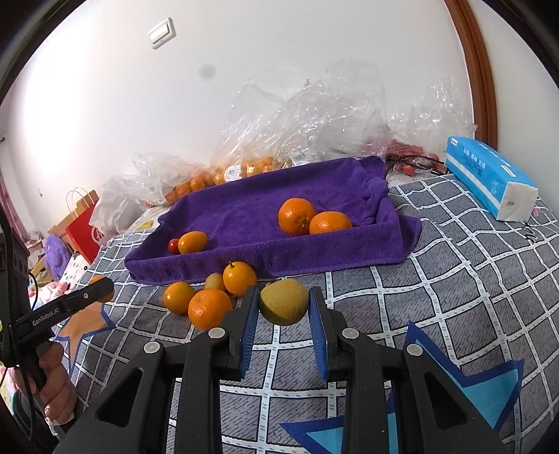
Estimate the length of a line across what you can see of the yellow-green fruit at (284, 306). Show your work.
Real span ≈ 2.6 cm
Opposite edges: (280, 279), (287, 326)
Span in the image = √((287 − 280)² + (326 − 279)²) = 48 px
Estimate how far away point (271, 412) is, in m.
0.101
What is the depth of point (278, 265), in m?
0.200
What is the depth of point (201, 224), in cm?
33.8
